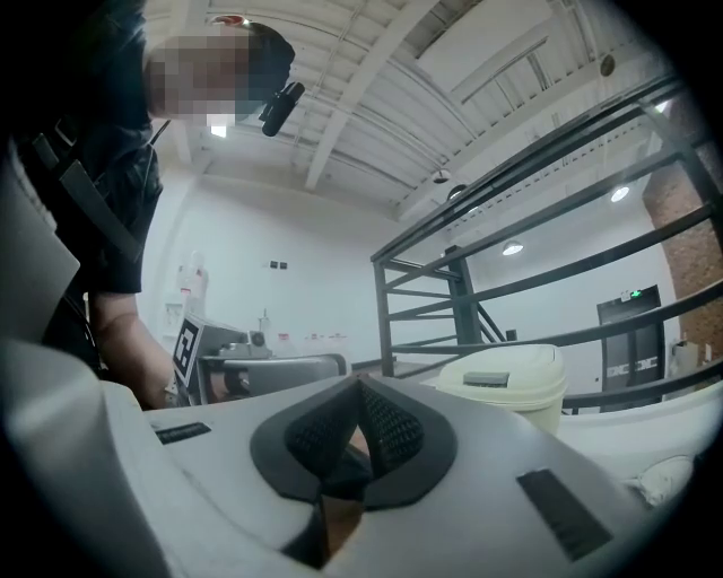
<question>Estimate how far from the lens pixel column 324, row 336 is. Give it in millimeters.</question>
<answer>2222 mm</answer>
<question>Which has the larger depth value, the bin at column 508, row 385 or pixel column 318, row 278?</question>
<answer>pixel column 318, row 278</answer>
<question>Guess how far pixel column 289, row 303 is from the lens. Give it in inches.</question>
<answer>84.7 in</answer>
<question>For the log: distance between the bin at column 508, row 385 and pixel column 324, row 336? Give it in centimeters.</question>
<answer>223.2 cm</answer>
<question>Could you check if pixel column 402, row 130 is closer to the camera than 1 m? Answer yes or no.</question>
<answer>no</answer>
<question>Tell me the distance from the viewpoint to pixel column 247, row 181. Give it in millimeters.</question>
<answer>2243 mm</answer>
